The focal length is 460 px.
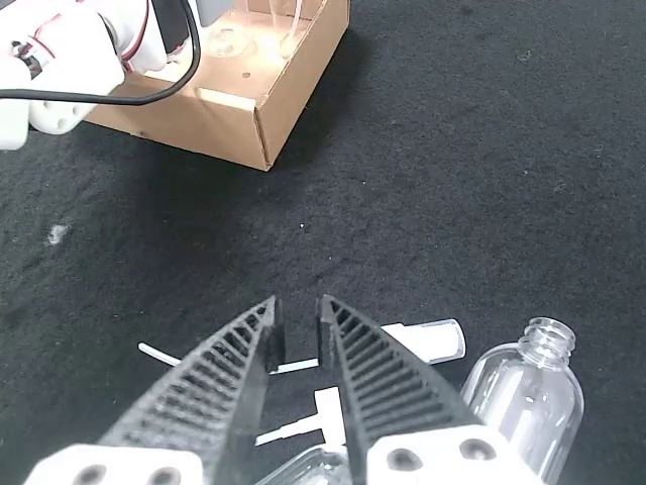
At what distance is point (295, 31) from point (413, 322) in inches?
9.15

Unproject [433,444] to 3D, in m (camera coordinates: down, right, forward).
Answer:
(0.035, 0.020, 0.078)

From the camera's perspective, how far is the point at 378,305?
231 millimetres

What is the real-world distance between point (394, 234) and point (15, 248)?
0.699 ft

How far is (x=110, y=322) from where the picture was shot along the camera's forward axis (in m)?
0.236

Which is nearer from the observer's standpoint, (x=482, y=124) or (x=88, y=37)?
(x=88, y=37)

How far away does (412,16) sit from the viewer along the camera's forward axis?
0.338m

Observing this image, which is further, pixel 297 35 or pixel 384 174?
pixel 297 35

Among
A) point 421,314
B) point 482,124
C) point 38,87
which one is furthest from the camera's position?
point 482,124

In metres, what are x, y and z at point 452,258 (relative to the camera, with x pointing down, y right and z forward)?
(0.011, 0.071, 0.241)

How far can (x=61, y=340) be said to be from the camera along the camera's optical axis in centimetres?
23.3

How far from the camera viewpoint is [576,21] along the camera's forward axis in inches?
12.75

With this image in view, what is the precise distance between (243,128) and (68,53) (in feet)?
0.291

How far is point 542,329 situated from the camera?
0.615 ft

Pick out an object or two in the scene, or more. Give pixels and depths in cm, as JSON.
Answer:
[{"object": "box", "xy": [267, 110], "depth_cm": 25.5}, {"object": "uncapped bottle", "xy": [531, 395], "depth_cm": 17.1}]

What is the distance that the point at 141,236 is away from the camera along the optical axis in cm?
25.9

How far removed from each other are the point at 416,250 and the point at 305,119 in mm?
115

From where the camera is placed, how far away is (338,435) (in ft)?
0.664
